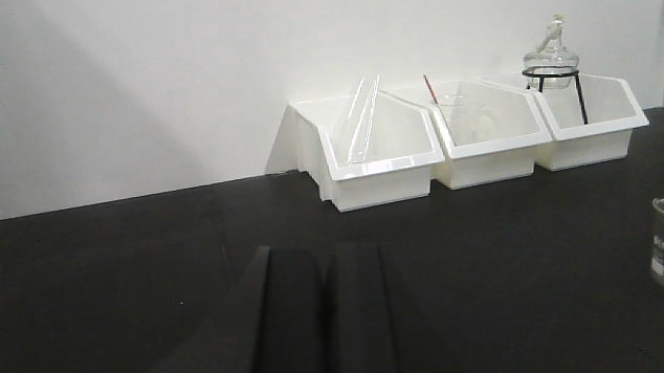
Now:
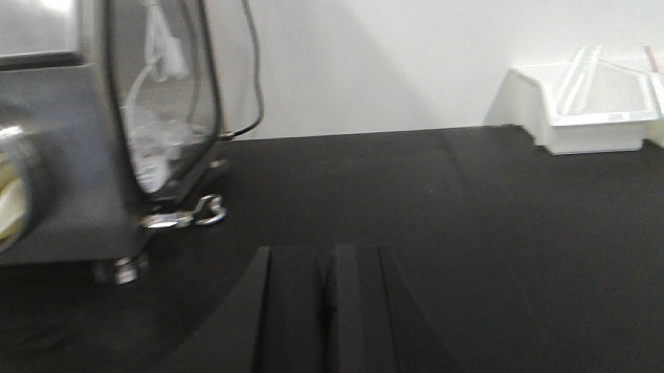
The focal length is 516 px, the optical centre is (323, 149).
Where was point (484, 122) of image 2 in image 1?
[266, 169]
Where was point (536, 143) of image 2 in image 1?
[322, 196]
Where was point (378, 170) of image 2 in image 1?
[118, 266]
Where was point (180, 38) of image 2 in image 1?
out of view
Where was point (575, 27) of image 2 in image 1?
[352, 56]
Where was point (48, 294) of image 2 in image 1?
out of view
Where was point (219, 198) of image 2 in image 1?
out of view
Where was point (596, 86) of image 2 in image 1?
[379, 121]
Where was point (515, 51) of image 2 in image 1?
[292, 86]
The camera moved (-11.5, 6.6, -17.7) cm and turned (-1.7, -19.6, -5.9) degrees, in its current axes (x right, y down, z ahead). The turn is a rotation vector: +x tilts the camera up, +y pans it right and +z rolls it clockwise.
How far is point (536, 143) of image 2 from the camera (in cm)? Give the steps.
In image 1: (322, 196)
Lens distortion: small
Corrected for the turn = (322, 196) rotated by (1.7, 19.6, 5.9) degrees = (501, 192)
Shift in y = 192 - 143 = 49 px
Pixels from centre = 192 - 149 = 43 px
Depth = (focal length * move down - pixels from centre * move ahead) / shift = (516 * 6.6 - 43 * (-17.7)) / 49 = (3405.6 - (-761.1)) / 49 = 4166.7 / 49 = 85.0 cm
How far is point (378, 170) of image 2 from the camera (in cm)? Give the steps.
In image 1: (118, 266)
Lens distortion: small
Corrected for the turn = (118, 266) rotated by (1.7, 19.6, 5.9) degrees = (296, 231)
Shift in x = 296 - 378 = -82 px
Pixels from centre = 296 - 323 = -27 px
Depth = (focal length * move right - pixels from centre * move ahead) / shift = (516 * (-11.5) - (-27) * (-17.7)) / (-82) = (-5934 - 477.9) / (-82) = -6411.9 / (-82) = 78.2 cm
